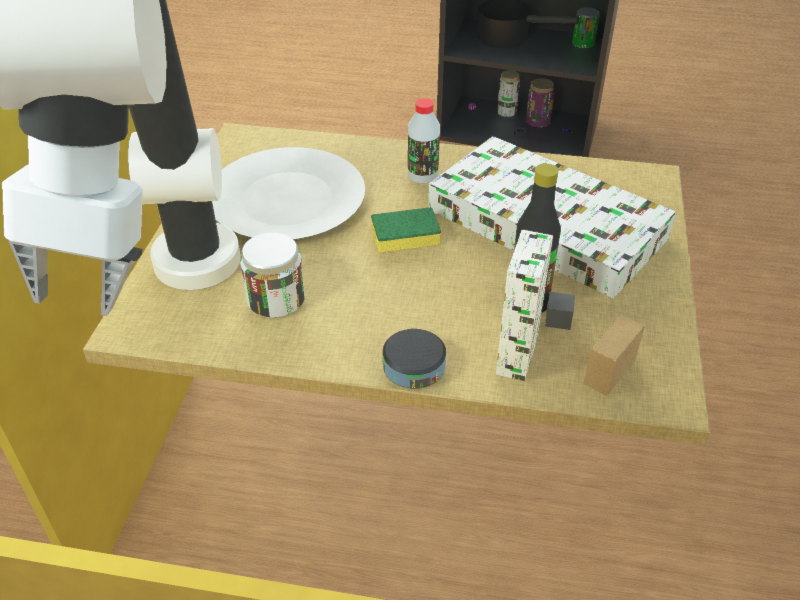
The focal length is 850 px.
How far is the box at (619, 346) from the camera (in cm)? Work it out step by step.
True size ≈ 10.5 cm
Edges: (588, 386), (638, 323)
Apparent size = √((638 − 588)² + (386 − 323)²) = 80 px
Depth = focal length × true size / apparent size = 850 × 10.5 / 80 = 111.6 cm
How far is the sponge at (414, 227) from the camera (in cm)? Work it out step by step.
True size ≈ 10.5 cm
Edges: (373, 233), (438, 225)
Apparent size = √((438 − 373)² + (233 − 225)²) = 65 px
Depth = focal length × true size / apparent size = 850 × 10.5 / 65 = 137.3 cm
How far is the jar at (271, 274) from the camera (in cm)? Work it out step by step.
True size ≈ 11.9 cm
Edges: (268, 233), (276, 316)
Apparent size = √((276 − 268)² + (316 − 233)²) = 83 px
Depth = focal length × true size / apparent size = 850 × 11.9 / 83 = 121.9 cm
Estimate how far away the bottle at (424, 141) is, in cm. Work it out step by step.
True size ≈ 14.6 cm
Edges: (424, 98), (424, 182)
Apparent size = 182 − 98 = 84 px
Depth = focal length × true size / apparent size = 850 × 14.6 / 84 = 147.7 cm
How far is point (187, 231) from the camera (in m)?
1.22
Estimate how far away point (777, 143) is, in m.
2.93
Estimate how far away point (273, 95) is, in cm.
317.5
